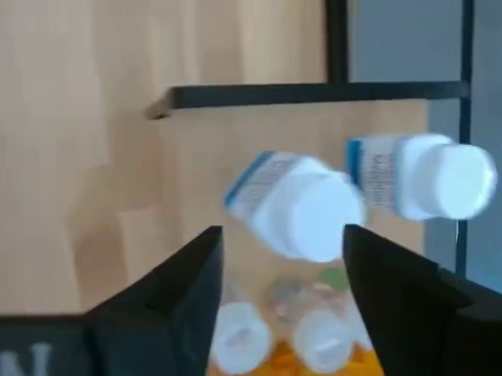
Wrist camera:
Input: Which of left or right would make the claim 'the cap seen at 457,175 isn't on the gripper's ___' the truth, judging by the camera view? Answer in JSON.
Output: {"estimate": "left"}
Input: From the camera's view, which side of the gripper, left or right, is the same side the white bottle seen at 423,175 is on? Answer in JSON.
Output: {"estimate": "right"}
